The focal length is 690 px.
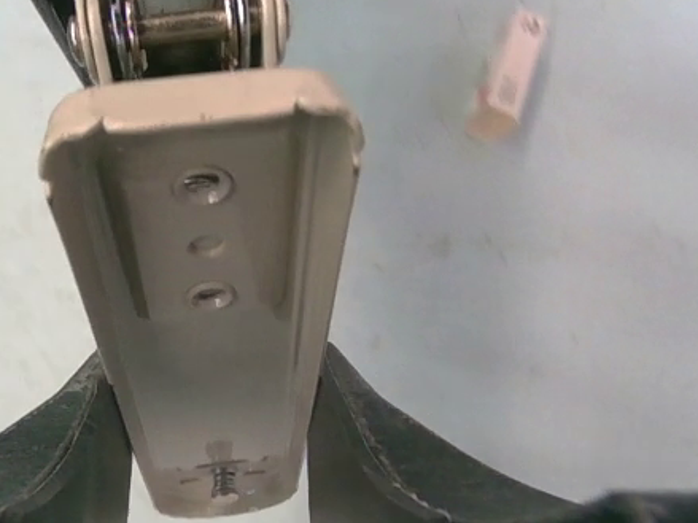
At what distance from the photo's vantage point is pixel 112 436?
10.2 cm

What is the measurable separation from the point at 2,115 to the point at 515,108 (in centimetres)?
23.1

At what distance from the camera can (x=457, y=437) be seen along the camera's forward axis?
1.032ft

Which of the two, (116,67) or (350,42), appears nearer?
(116,67)

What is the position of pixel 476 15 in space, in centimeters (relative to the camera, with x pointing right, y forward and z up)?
(6.3, 37.0, 12.6)

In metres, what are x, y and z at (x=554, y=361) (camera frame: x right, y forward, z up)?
(0.093, 0.337, -0.047)

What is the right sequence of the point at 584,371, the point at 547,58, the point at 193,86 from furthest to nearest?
the point at 547,58, the point at 584,371, the point at 193,86

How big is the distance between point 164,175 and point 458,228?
275mm

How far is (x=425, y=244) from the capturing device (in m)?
0.33

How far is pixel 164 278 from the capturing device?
0.281ft

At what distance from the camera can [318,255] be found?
0.09 meters

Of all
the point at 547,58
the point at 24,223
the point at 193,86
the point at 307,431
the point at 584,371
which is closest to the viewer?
the point at 193,86

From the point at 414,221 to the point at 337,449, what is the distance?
24.0 cm

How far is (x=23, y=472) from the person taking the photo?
73 mm

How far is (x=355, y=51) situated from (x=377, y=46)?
12mm

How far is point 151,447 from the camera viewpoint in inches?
4.83

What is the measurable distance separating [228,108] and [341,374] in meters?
0.06

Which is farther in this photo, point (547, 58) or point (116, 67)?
point (547, 58)

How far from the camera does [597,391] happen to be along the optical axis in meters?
0.34

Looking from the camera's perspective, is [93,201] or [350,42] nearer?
[93,201]

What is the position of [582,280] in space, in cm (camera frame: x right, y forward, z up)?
(10.9, 35.2, -0.9)

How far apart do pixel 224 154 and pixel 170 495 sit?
0.313ft

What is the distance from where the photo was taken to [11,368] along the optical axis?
0.26m
